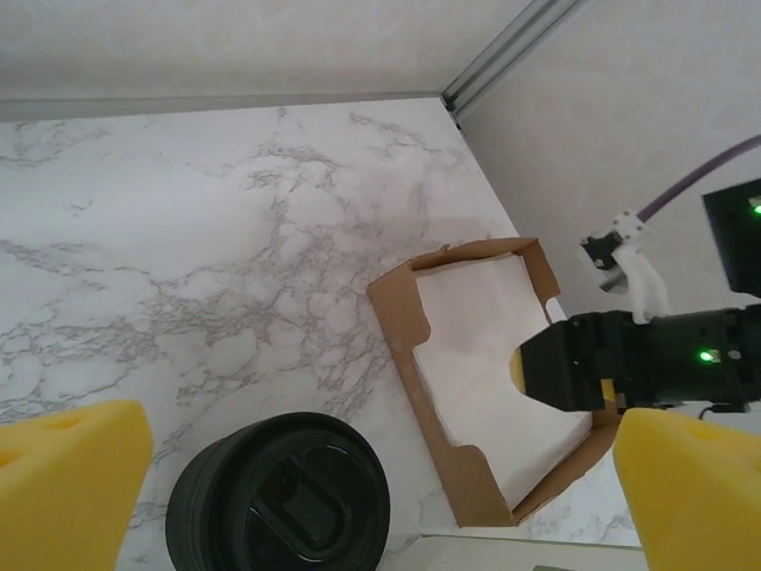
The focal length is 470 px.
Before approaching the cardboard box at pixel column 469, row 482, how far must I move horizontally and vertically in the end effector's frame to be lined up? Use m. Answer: The gripper should go 0.062 metres to the right and 0.222 metres down.
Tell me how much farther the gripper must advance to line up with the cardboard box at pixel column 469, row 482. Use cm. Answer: 15.7 centimetres from the fingertips.
